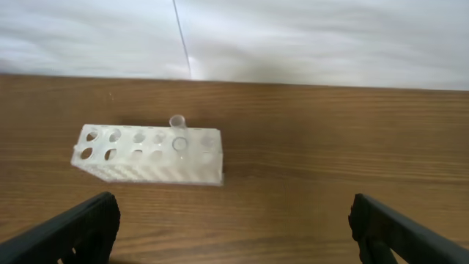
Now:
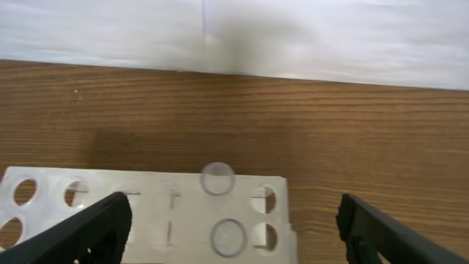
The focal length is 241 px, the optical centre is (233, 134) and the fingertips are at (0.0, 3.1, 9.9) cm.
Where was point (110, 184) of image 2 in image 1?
[131, 133]
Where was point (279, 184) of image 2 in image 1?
[216, 133]
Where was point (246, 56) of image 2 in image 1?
[215, 69]
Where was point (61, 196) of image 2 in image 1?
[108, 138]
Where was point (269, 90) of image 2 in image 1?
[232, 90]
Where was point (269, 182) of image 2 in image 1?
[210, 132]
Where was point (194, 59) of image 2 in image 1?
[183, 72]
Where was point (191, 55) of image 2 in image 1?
[181, 70]
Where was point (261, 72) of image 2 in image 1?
[227, 79]
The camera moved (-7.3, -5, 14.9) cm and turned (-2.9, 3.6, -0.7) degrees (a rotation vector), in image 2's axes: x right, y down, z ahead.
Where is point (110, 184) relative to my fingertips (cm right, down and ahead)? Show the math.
In image 1: (131, 133)
Lens distortion: small
With the camera's turn undone = (131, 133) rotated by (2.9, -3.6, 0.7) degrees = (113, 119)
Disparity in y = 119 − 184 = -65 px
Pixels from centre = 119 − 134 = -15 px
Depth = (focal length × move down − pixels from centre × move ahead) ÷ disparity = (241 × (-5) − (-15) × 14.9) ÷ (-65) = (-1205 − (-223.5)) ÷ (-65) = -981.5 ÷ (-65) = 15.1 cm
Right of the camera = (x − centre x) × depth ÷ focal length = (110 − 233) × 15.1 ÷ 241 = -7.7 cm
Down from the camera = (y − centre y) × depth ÷ focal length = (184 − 134) × 15.1 ÷ 241 = 3.1 cm
Offset = (right, down, depth) − fingertips = (-7.7, 3.1, 15.1) − (0.0, 3.1, 9.9) = (-7.7, 0.0, 5.2) cm
Between the fingers? no
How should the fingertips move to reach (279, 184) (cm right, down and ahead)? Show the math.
In image 1: (216, 133)
Lens distortion: small
With the camera's turn undone = (216, 133) rotated by (2.9, -3.6, 0.7) degrees = (201, 120)
Disparity in x = 201 − 279 = -78 px
Pixels from centre = 201 − 233 = -32 px
Depth = (focal length × move right − pixels from centre × move ahead) ÷ disparity = (241 × (-7.3) − (-32) × 14.9) ÷ (-78) = (-1759.3 − (-476.8)) ÷ (-78) = -1282.5 ÷ (-78) = 16.4 cm
Right of the camera = (x − centre x) × depth ÷ focal length = (279 − 233) × 16.4 ÷ 241 = 3.1 cm
Down from the camera = (y − centre y) × depth ÷ focal length = (184 − 134) × 16.4 ÷ 241 = 3.4 cm
Offset = (right, down, depth) − fingertips = (3.1, 3.4, 16.4) − (0.0, 3.1, 9.9) = (3.1, 0.3, 6.5) cm
Between the fingers? no
